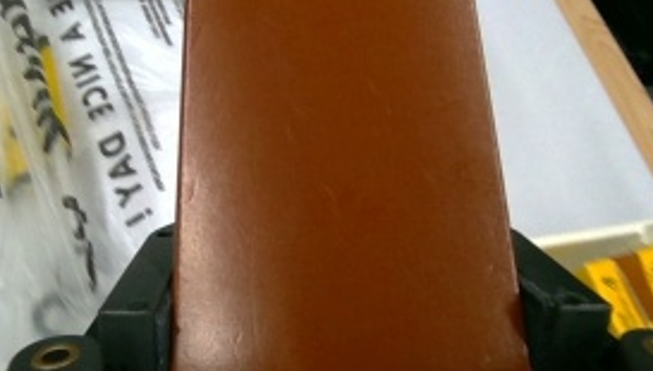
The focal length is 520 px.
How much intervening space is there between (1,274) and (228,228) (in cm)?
19.9

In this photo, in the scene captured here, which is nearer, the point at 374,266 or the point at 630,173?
the point at 374,266

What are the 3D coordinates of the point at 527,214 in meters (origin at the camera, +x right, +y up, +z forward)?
(0.124, -0.018, 0.331)

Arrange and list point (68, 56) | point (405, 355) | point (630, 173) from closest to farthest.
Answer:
point (405, 355), point (68, 56), point (630, 173)

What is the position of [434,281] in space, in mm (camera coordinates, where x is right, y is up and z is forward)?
(16, -14, 76)

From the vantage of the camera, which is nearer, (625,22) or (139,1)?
(139,1)

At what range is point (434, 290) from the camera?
0.249ft

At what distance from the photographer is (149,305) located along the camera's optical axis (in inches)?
2.70

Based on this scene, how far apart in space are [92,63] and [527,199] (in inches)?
10.97

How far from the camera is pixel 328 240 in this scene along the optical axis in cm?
7.7

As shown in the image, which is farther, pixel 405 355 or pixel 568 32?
pixel 568 32

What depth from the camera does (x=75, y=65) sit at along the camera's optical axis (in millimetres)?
298

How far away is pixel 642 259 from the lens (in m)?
0.189

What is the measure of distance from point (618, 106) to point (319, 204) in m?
0.425

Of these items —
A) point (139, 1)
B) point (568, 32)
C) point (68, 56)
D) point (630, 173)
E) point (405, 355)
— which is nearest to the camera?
point (405, 355)

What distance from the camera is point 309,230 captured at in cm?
7.7

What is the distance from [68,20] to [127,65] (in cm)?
4.9

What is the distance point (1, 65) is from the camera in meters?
0.238

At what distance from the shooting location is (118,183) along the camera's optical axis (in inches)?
10.46

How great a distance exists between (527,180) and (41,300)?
0.288 meters

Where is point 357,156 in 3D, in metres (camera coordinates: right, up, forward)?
(0.005, 0.004, 0.082)

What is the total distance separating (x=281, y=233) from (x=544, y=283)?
0.130 feet

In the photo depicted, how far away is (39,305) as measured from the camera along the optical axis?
20.1 cm
